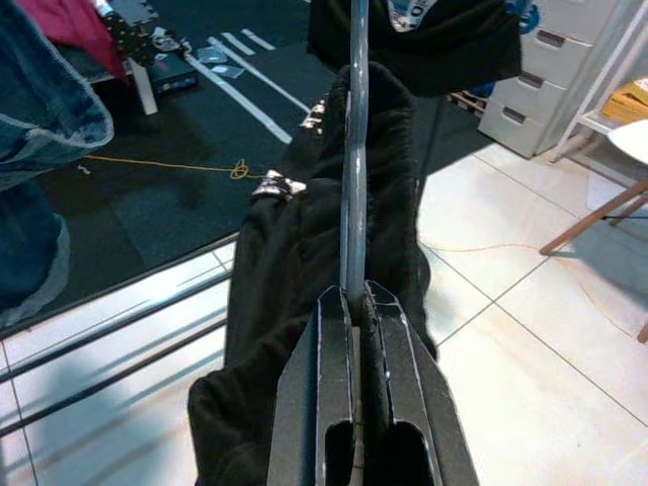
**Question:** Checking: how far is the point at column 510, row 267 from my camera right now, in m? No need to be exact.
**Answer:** Around 1.25 m.

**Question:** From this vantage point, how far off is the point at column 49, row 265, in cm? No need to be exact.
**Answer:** Around 47 cm.

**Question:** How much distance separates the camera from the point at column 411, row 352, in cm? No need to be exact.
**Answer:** Its depth is about 8 cm.

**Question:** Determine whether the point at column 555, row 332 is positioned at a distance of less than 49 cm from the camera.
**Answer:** no

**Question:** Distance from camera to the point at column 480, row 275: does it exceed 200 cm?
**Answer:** no

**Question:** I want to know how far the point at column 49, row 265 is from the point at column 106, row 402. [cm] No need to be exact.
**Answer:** Just about 52 cm.

